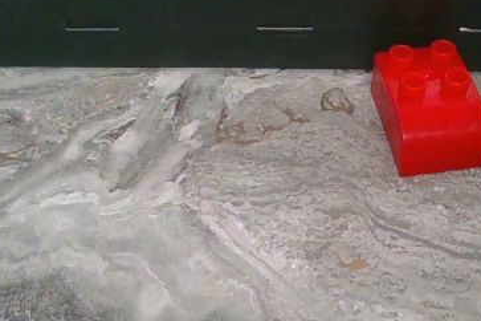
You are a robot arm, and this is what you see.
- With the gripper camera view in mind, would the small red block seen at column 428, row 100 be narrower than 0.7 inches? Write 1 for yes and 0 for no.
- 0
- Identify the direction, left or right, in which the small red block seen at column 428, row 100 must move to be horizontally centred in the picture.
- Left
